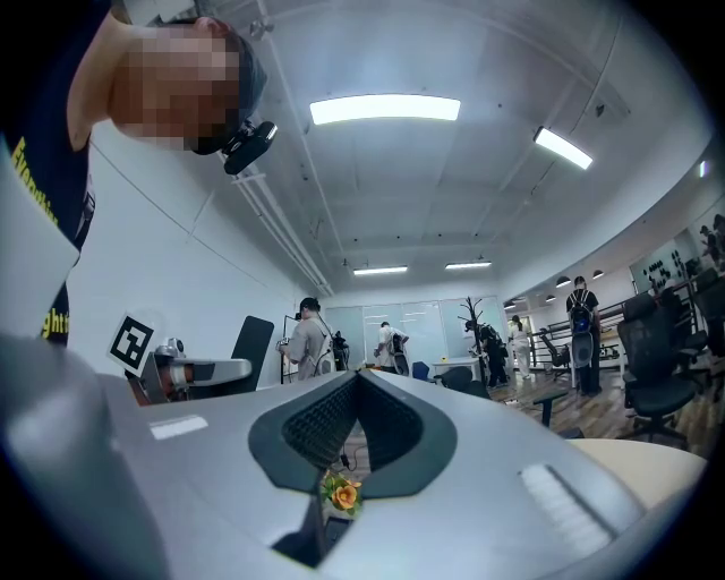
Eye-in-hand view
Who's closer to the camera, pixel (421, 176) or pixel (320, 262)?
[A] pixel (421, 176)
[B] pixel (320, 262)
[A]
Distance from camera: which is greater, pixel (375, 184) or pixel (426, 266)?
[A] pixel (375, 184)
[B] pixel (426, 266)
[B]
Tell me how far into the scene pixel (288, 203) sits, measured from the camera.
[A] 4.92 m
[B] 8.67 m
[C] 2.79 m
[C]
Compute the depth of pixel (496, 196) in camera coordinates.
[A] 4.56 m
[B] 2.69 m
[B]
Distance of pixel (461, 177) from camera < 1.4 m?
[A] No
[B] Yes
[A]
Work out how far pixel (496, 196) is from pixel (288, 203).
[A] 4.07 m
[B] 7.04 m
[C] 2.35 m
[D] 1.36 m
[A]
